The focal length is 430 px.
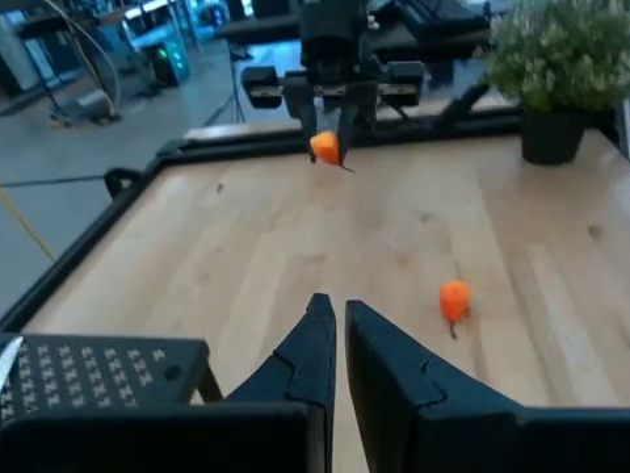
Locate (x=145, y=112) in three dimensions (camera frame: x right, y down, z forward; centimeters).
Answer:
(-171.7, -125.1, 421.4)

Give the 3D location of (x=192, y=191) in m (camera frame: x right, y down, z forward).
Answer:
(-0.203, -0.075, 0.694)

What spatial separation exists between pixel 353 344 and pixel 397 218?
1.498ft

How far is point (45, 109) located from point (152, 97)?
1495 mm

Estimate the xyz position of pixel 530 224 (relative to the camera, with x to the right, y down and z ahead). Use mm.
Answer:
(243, -14, 489)

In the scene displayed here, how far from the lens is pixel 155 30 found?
16.064 ft

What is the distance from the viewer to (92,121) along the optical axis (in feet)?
14.04

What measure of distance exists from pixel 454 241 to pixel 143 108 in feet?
14.87

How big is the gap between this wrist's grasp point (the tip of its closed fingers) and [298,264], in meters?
0.39

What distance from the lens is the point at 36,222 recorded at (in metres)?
2.64

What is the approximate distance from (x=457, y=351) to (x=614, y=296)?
6.08 inches

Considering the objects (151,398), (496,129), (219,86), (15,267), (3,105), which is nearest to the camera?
(151,398)

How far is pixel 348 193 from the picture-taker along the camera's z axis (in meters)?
0.60

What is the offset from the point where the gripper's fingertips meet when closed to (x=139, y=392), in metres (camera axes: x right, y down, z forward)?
(-0.093, 0.058, 0.099)

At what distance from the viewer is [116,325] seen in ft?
1.50

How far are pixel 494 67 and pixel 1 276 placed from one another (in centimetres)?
252.8

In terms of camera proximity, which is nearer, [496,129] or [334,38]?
[334,38]

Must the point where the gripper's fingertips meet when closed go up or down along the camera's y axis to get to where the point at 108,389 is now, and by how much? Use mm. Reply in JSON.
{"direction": "down", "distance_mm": 59}

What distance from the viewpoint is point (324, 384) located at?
6.5cm

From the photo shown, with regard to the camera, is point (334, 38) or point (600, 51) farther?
point (600, 51)

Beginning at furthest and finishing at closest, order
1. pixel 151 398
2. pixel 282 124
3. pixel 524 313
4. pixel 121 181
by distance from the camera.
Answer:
pixel 282 124, pixel 121 181, pixel 524 313, pixel 151 398

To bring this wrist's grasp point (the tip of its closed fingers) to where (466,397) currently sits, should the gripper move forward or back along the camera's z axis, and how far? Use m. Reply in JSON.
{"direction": "back", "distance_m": 0.049}

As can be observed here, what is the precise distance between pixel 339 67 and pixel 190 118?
12.076 ft

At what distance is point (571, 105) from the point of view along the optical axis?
0.51m

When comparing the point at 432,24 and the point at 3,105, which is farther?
the point at 3,105

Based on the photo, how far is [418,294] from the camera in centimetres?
42.5

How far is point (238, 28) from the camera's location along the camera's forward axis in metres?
1.15
